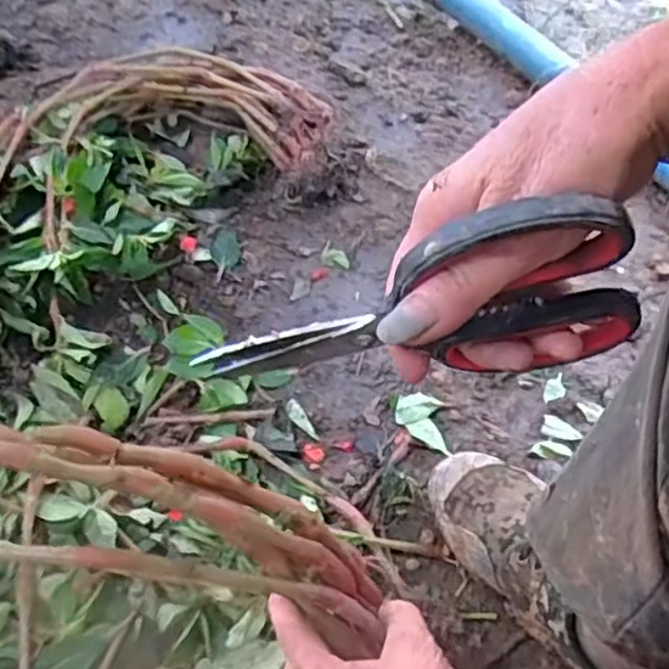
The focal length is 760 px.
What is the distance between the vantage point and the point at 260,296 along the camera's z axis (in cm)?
75.4

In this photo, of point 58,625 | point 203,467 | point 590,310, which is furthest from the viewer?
point 58,625

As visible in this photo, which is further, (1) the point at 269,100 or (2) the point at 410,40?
(2) the point at 410,40

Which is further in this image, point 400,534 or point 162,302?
point 162,302

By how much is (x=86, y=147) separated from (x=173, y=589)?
1.461 ft

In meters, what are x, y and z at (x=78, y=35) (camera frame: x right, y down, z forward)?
(-0.340, -0.397, 1.021)

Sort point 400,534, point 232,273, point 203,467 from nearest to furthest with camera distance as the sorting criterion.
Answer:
point 203,467, point 400,534, point 232,273

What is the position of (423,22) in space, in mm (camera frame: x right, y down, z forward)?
(131, -456, 1121)

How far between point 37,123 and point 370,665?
658 millimetres

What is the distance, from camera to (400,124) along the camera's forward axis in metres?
0.932

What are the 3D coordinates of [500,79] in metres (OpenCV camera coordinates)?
(0.221, -0.338, 1.015)

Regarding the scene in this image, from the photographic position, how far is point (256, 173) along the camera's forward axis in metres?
0.849

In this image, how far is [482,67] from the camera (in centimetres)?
103.7

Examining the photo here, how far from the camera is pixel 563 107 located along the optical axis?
0.794 ft

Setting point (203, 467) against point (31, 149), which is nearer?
point (203, 467)

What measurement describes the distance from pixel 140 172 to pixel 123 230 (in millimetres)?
109

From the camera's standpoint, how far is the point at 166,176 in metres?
0.814

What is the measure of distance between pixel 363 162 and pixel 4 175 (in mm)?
366

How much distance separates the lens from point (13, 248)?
69.2cm

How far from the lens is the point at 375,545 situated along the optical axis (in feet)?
1.931

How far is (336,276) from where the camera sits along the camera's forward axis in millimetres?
779

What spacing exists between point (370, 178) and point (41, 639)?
54.2 cm

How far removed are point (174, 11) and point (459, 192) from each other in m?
0.936
